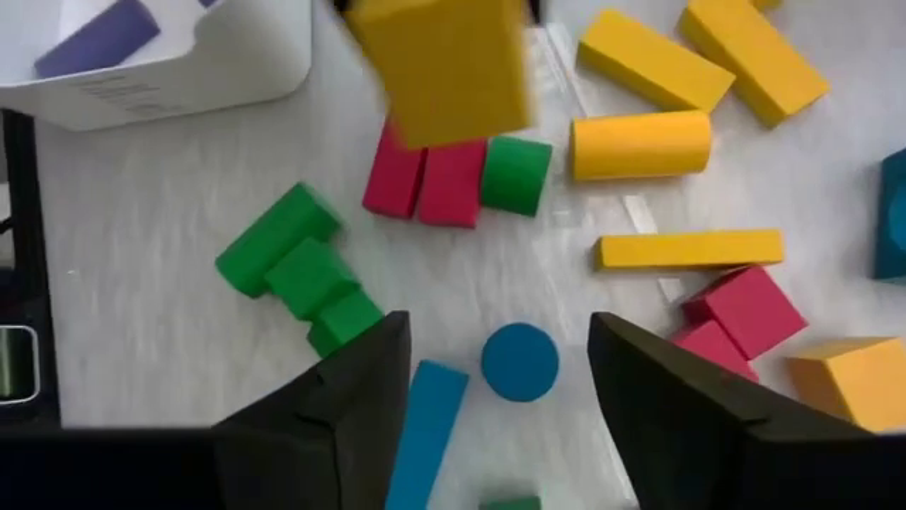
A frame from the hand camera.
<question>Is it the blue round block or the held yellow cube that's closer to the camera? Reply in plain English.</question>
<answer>Comparing the blue round block with the held yellow cube, the nearer to the camera is the held yellow cube.</answer>
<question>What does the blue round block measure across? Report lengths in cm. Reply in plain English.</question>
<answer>The real-world width of the blue round block is close to 2.8 centimeters.</answer>
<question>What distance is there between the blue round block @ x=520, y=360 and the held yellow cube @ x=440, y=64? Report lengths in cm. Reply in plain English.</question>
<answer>The distance separating the blue round block and the held yellow cube is roughly 11.6 centimeters.</answer>
